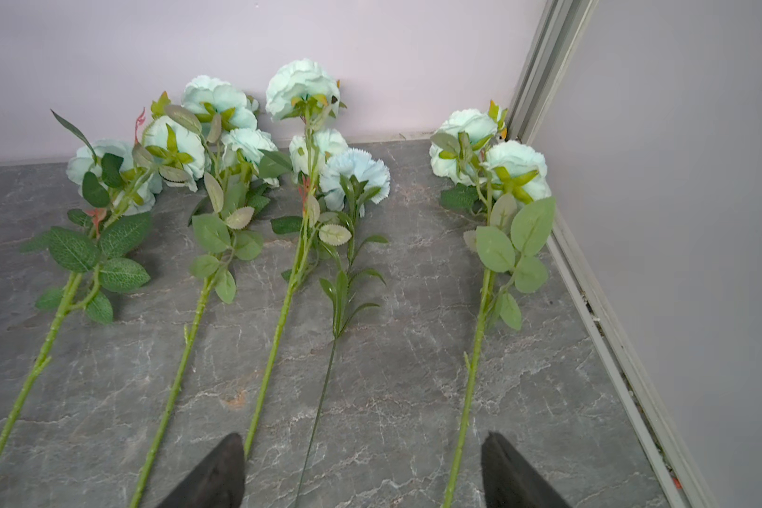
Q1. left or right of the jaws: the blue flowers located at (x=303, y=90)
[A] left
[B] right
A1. A

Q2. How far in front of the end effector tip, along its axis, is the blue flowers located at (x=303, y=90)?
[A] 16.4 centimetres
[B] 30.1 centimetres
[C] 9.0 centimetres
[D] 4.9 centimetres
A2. B

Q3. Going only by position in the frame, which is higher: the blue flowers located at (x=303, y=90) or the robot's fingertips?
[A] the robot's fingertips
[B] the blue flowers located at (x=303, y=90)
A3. B

